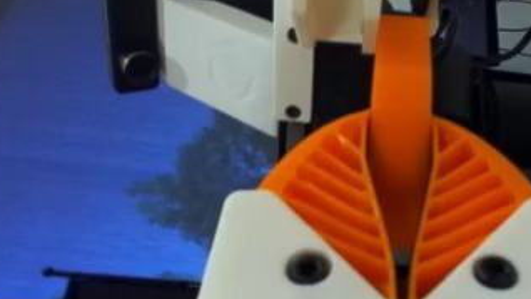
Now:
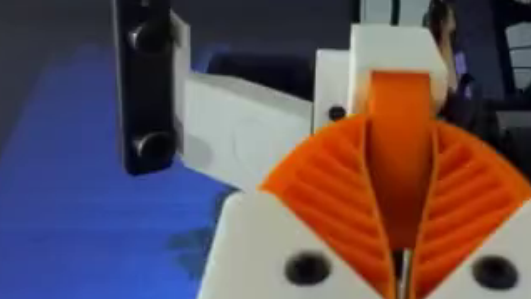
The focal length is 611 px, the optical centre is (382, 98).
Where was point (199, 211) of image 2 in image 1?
[167, 152]
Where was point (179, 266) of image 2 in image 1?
[142, 204]
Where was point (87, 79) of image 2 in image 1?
[65, 7]
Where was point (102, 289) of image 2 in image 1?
[62, 219]
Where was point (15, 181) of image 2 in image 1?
out of view
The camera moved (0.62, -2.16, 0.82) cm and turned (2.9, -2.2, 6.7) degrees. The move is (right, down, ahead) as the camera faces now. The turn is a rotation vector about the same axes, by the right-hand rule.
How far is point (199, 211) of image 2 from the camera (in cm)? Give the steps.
In image 1: (167, 152)
Lens distortion: small
Corrected for the turn = (167, 152) rotated by (-2.9, 2.2, -6.7) degrees = (201, 206)
Disparity in y = 206 - 211 = -5 px, too small to triangulate
Depth by eye: about 290.1 cm
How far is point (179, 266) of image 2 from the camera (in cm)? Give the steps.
In image 1: (142, 204)
Lens distortion: small
Corrected for the turn = (142, 204) rotated by (-2.9, 2.2, -6.7) degrees = (182, 260)
Disparity in y = 260 - 266 = -6 px, too small to triangulate
Depth by eye: about 276.8 cm
